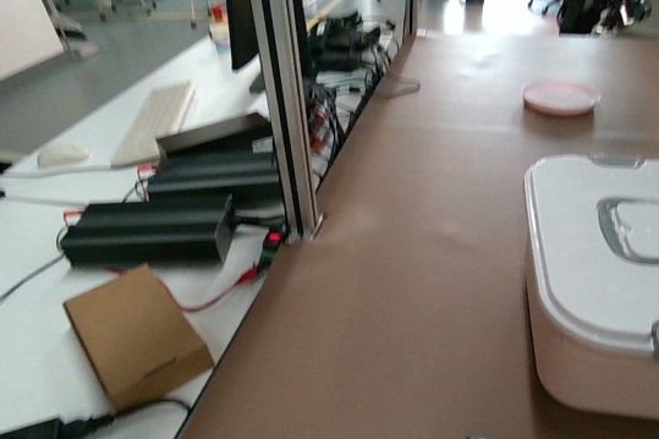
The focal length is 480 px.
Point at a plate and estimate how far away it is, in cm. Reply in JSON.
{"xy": [553, 98], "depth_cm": 115.8}
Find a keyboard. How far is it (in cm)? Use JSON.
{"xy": [164, 110], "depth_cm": 120.7}
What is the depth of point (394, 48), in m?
1.539
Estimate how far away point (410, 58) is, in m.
1.496
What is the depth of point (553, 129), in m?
1.055
